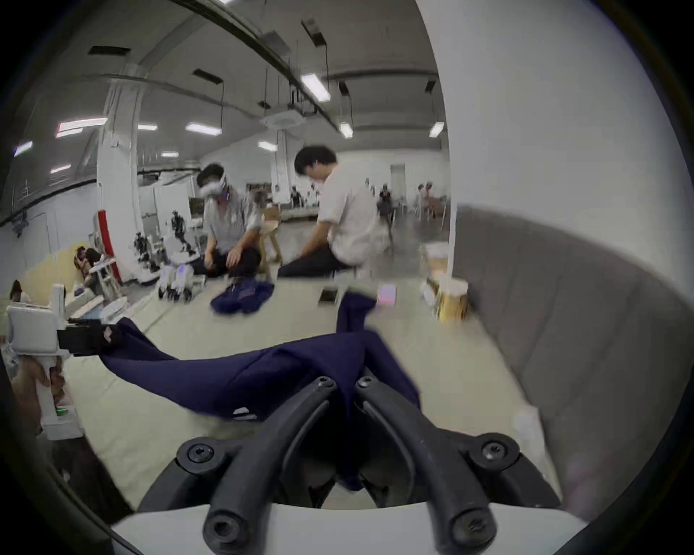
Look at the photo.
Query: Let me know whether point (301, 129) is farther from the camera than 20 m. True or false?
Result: false
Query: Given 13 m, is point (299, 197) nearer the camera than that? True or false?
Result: true
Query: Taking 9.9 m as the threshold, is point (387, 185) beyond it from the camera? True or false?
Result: false
